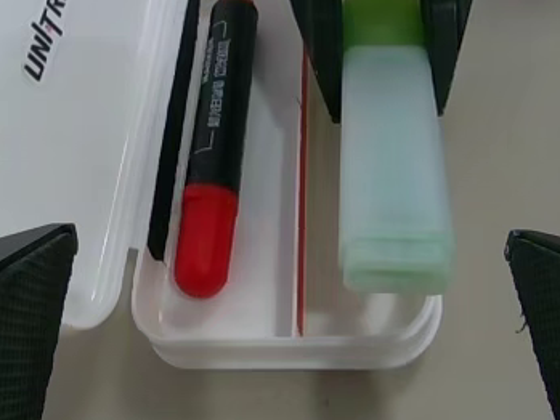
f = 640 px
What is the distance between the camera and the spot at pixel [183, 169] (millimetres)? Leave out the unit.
226

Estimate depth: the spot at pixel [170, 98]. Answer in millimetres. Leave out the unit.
231

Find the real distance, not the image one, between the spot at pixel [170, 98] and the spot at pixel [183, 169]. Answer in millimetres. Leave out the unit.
27

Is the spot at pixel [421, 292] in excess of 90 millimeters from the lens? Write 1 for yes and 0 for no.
1

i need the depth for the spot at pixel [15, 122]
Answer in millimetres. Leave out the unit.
176

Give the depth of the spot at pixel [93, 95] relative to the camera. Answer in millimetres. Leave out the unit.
202

